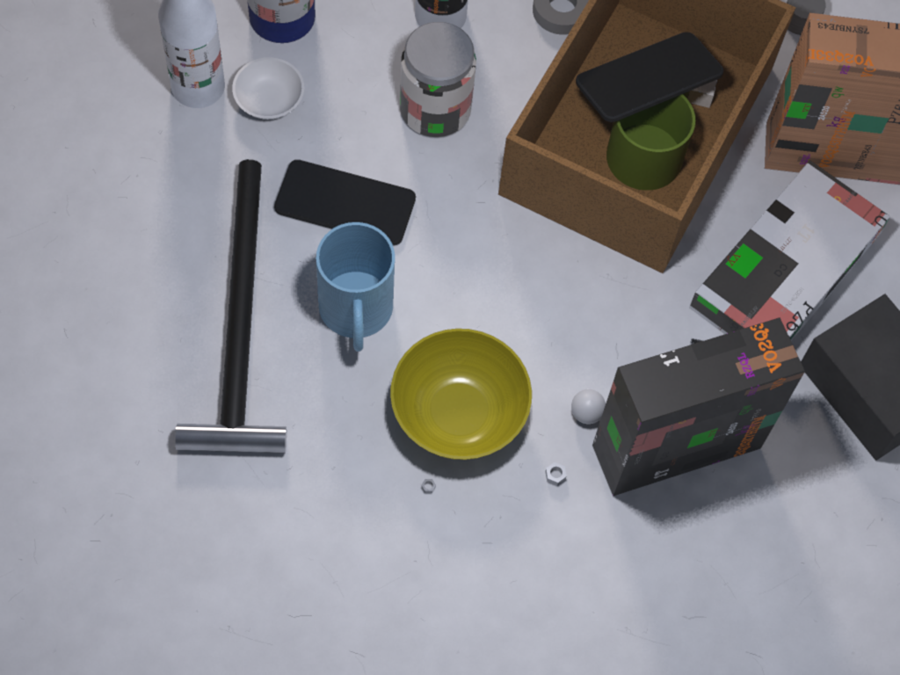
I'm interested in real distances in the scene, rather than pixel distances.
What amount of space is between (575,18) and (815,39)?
0.330 meters

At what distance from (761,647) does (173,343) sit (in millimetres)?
674

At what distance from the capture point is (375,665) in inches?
66.63

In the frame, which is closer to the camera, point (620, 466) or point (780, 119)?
point (620, 466)

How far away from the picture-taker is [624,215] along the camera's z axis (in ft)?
5.981

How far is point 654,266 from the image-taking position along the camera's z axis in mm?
1881

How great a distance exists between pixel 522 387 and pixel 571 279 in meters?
0.158

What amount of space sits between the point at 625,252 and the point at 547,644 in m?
0.440

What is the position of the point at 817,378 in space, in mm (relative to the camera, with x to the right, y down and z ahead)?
(383, 43, 1823)

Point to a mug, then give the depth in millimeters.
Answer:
[355, 269], 1859 millimeters

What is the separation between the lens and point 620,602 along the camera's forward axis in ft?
5.676

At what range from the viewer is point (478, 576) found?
5.691 feet

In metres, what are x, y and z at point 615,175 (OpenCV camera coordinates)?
(0.182, -0.179, 1.927)

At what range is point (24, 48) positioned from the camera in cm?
196.8

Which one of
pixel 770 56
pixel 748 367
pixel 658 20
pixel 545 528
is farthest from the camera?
pixel 658 20

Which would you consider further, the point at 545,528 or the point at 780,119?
the point at 780,119

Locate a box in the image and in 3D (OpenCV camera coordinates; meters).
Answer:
[791, 256], at (0.362, -0.086, 1.856)

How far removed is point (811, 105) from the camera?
71.72 inches

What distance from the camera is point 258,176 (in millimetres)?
1891
